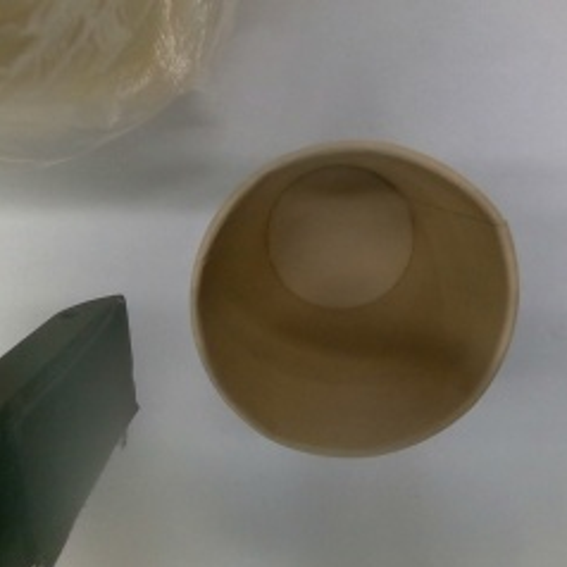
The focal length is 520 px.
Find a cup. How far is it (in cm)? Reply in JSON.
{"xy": [353, 303], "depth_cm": 19.2}
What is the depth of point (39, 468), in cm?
6.5
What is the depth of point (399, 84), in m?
0.173
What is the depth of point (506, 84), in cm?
17.3
